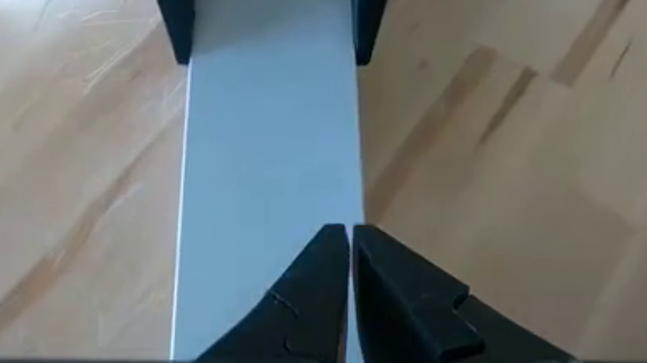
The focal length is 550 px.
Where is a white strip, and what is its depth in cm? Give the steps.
Position in the image: (269, 157)
Opposite edges: (189, 99), (356, 110)
Size in the image = sqrt((356 - 189)**2 + (110 - 99)**2) = 167 px
Real size ~ 4.8 cm
Distance = focal length * real size / size in the image = 550 * 4.8 / 167 = 15.8 cm
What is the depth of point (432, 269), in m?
0.082
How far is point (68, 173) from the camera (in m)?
0.230
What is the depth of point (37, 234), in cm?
21.9
